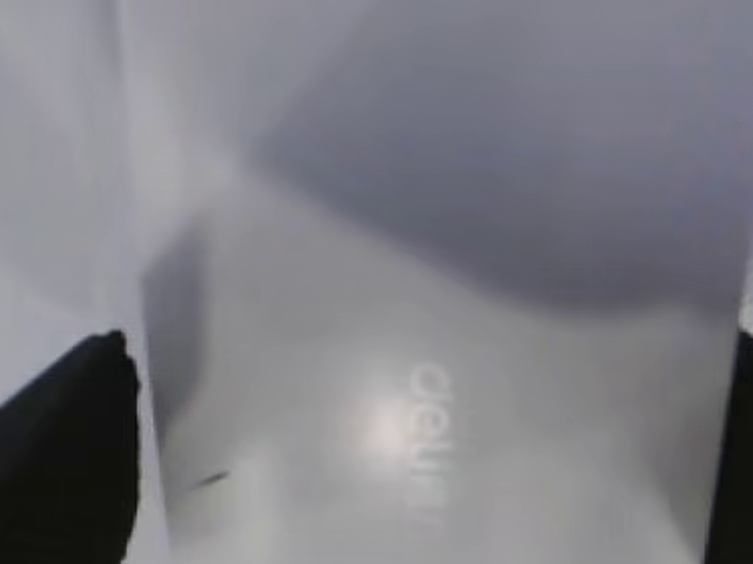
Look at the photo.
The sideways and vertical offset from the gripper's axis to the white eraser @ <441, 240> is 3 mm right and 28 mm up.
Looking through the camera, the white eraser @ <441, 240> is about 97 mm away.
